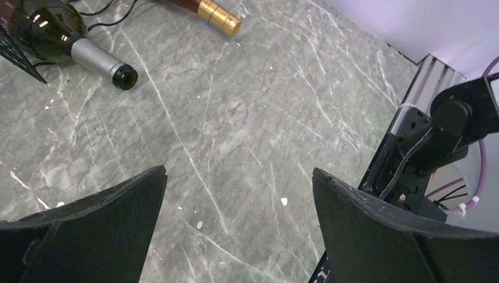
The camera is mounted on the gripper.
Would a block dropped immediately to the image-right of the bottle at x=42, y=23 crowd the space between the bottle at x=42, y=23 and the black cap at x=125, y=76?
Yes.

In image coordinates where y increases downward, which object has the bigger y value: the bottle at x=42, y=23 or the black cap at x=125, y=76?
The black cap.

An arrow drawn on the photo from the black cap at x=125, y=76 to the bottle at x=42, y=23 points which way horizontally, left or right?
Left.

